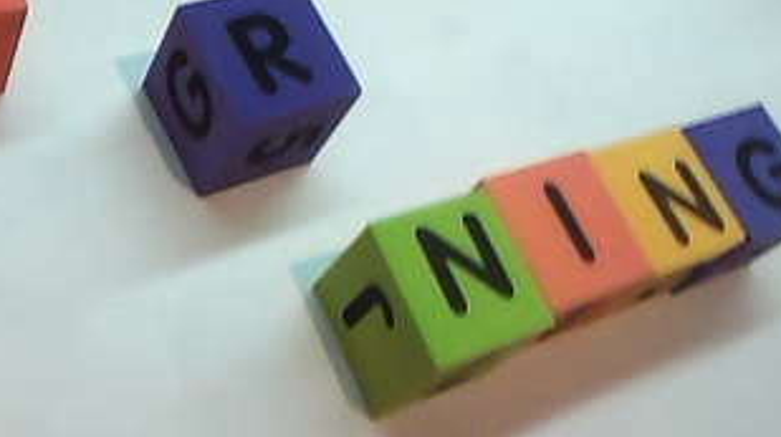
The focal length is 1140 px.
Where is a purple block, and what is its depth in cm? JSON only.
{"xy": [744, 150], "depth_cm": 45.4}
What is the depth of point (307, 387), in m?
0.384
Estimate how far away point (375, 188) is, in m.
0.438
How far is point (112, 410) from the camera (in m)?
0.355
